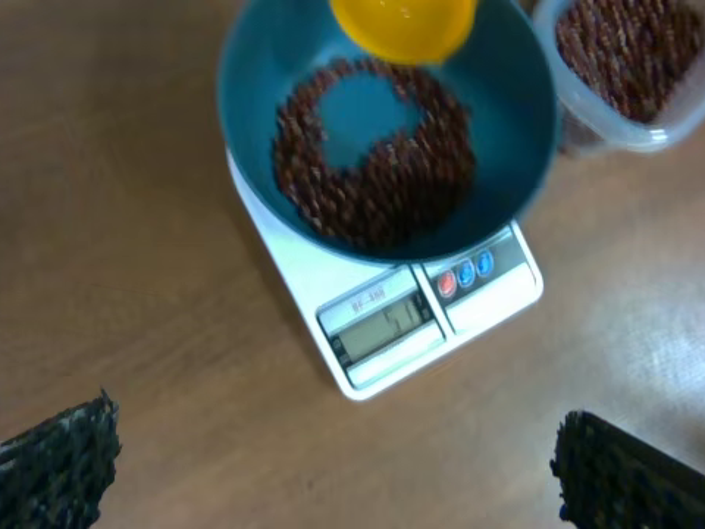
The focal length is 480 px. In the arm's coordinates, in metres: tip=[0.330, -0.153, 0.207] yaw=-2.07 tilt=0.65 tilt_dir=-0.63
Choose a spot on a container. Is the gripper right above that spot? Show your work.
Container: pixel (585, 127)
Going straight down, the gripper lands at: (310, 379)
Error right in the picture ≈ 0.171 m
Error up in the picture ≈ 0.159 m
Picture right, in the arm's axes = (cos(yaw), sin(yaw)) = (cos(-2.07), sin(-2.07)) = (-0.479, -0.878)
Picture up, in the arm's axes = (-sin(yaw), cos(yaw)) = (0.878, -0.479)
Move = error right × picture right + error up × picture up = 0.171 × (-0.479, -0.878) + 0.159 × (0.878, -0.479) = (0.058, -0.226) m
New position = tip + move = (0.330, -0.153) + (0.058, -0.226) = (0.388, -0.379) m
Length of the move = √(0.058² + (-0.226)²) = 0.233 m
Lined up (within 0.02 m)? 0.233 ≥ 0.02, so no
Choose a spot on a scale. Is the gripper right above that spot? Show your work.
Scale: pixel (392, 315)
Going straight down, the gripper lands at: (310, 379)
Error right in the picture ≈ 0.050 m
Error up in the picture ≈ 0.041 m
Picture right, in the arm's axes = (cos(yaw), sin(yaw)) = (cos(-2.07), sin(-2.07)) = (-0.479, -0.878)
Picture up, in the arm's axes = (-sin(yaw), cos(yaw)) = (0.878, -0.479)
Move = error right × picture right + error up × picture up = 0.050 × (-0.479, -0.878) + 0.041 × (0.878, -0.479) = (0.012, -0.064) m
New position = tip + move = (0.330, -0.153) + (0.012, -0.064) = (0.342, -0.217) m
Length of the move = √(0.012² + (-0.064)²) = 0.065 m
Lined up (within 0.02 m)? 0.065 ≥ 0.02, so no
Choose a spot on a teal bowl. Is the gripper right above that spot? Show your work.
Teal bowl: pixel (288, 38)
Going straight down, the gripper lands at: (310, 379)
Error right in the picture ≈ -0.018 m
Error up in the picture ≈ 0.188 m
Picture right, in the arm's axes = (cos(yaw), sin(yaw)) = (cos(-2.07), sin(-2.07)) = (-0.479, -0.878)
Picture up, in the arm's axes = (-sin(yaw), cos(yaw)) = (0.878, -0.479)
Move = error right × picture right + error up × picture up = -0.018 × (-0.479, -0.878) + 0.188 × (0.878, -0.479) = (0.174, -0.074) m
New position = tip + move = (0.330, -0.153) + (0.174, -0.074) = (0.504, -0.227) m
Length of the move = √(0.174² + (-0.074)²) = 0.189 m
Lined up (within 0.02 m)? 0.189 ≥ 0.02, so no
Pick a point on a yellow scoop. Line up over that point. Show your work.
Yellow scoop: pixel (411, 31)
Going straight down, the gripper lands at: (310, 379)
Error right in the picture ≈ 0.041 m
Error up in the picture ≈ 0.166 m
Picture right, in the arm's axes = (cos(yaw), sin(yaw)) = (cos(-2.07), sin(-2.07)) = (-0.479, -0.878)
Picture up, in the arm's axes = (-sin(yaw), cos(yaw)) = (0.878, -0.479)
Move = error right × picture right + error up × picture up = 0.041 × (-0.479, -0.878) + 0.166 × (0.878, -0.479) = (0.126, -0.116) m
New position = tip + move = (0.330, -0.153) + (0.126, -0.116) = (0.456, -0.269) m
Length of the move = √(0.126² + (-0.116)²) = 0.171 m
Lined up already (within 0.02 m)? 0.171 ≥ 0.02, so no
